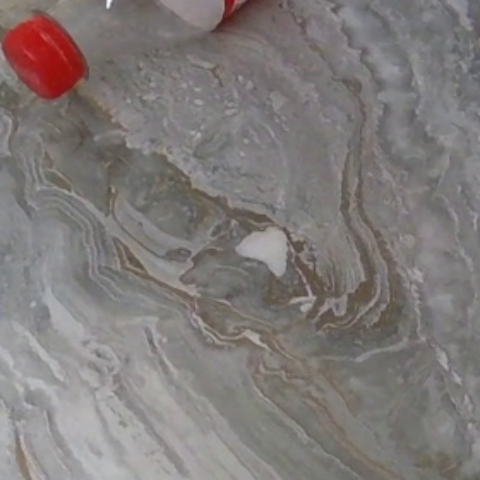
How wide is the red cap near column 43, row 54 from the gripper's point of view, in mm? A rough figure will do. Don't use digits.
Twenty-six millimetres
